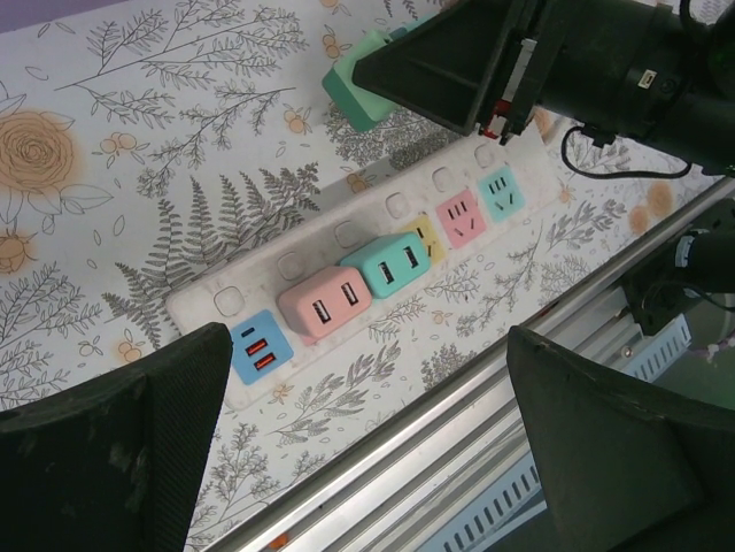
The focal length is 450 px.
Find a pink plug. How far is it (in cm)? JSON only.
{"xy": [325, 301], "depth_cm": 23.4}
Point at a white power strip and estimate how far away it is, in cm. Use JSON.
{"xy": [246, 288], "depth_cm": 26.2}
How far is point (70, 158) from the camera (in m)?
0.252
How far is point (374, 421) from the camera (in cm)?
32.9
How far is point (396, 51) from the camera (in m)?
0.243
